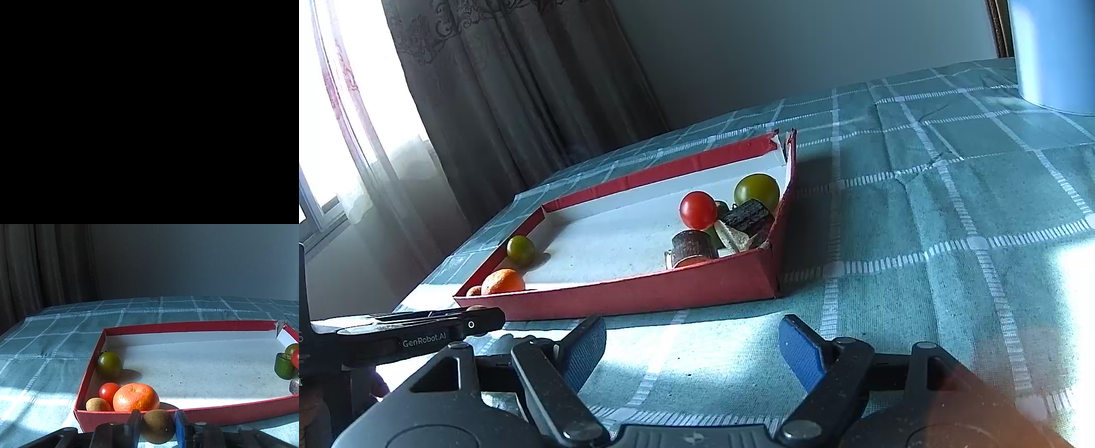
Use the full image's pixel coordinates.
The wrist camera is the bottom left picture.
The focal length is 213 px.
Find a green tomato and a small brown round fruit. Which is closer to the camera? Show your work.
Green tomato: at (110, 364), depth ~ 25.2 cm
Small brown round fruit: at (157, 430), depth ~ 12.5 cm
Compare the depths: 12.5 < 25.2
Closer: small brown round fruit
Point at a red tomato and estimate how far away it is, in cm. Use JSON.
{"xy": [107, 391], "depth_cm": 21.4}
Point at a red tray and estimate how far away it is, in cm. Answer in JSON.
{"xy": [221, 414], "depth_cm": 18.2}
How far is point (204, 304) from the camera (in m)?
0.543
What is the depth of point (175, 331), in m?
0.339
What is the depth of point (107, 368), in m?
0.252
